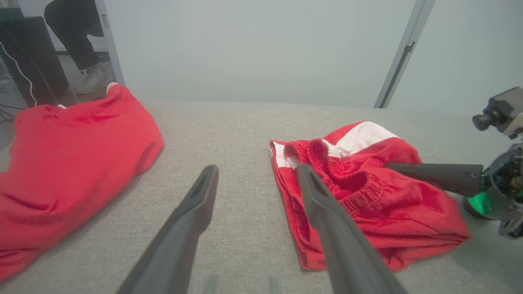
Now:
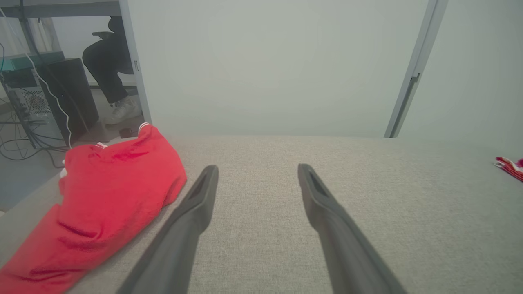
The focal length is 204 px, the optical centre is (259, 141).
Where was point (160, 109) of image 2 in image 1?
[135, 73]
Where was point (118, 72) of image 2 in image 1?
[88, 35]
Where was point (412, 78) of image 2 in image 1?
[406, 47]
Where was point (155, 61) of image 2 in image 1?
[127, 16]
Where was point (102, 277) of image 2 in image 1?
[63, 256]
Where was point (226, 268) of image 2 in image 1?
[210, 242]
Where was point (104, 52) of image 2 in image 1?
[70, 11]
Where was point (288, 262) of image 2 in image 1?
[281, 233]
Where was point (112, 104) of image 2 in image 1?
[82, 71]
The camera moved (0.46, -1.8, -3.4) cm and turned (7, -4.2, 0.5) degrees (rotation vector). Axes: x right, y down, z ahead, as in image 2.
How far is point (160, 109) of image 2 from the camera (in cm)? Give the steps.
Match in image 1: (135, 73)
Lens distortion: small
With the camera's turn undone = (135, 73) rotated by (-7, 4.2, -0.5) degrees = (158, 103)
Shift in y = 103 - 109 = -6 px, too small to triangulate
Estimated depth ~ 77.0 cm
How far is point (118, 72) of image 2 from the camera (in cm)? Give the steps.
Match in image 1: (88, 35)
Lens distortion: too large to triangulate
Estimated depth ~ 144.7 cm
